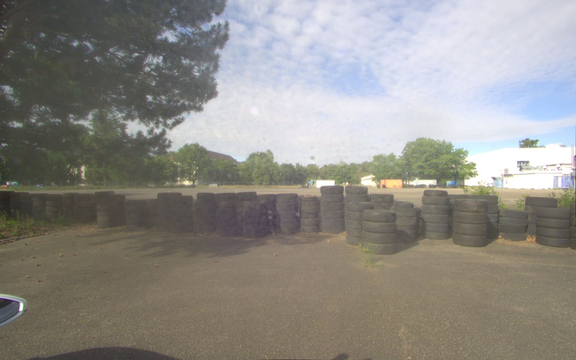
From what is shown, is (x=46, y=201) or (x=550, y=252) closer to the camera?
(x=550, y=252)

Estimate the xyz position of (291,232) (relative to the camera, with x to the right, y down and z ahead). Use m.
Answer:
(0.09, 1.27, 8.30)

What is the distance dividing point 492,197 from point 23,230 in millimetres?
12746

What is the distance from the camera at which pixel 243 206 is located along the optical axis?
8643mm

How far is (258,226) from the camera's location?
7.80m

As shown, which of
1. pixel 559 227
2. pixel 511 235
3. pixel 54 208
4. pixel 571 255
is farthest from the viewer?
pixel 54 208

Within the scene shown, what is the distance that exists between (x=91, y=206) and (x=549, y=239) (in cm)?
1396

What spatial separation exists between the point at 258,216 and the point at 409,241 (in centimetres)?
377

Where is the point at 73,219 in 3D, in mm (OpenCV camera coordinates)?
(-8268, 1258, 11343)

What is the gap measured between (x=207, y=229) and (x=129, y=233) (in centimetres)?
224

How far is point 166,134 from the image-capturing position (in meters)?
13.5

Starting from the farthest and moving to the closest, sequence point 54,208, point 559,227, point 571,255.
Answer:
point 54,208 → point 559,227 → point 571,255

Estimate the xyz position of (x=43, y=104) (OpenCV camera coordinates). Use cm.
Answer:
(-423, -135, 508)

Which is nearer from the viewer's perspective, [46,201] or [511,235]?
[511,235]

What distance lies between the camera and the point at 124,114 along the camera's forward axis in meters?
13.9

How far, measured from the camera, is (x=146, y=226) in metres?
9.60

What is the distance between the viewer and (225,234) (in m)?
8.09

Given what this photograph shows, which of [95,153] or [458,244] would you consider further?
[95,153]

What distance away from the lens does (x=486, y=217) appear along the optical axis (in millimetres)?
6541

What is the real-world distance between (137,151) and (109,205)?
8.90 ft

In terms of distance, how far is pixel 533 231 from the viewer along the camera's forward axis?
7541 millimetres

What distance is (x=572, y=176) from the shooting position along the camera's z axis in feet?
209

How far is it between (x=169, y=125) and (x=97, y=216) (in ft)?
13.6
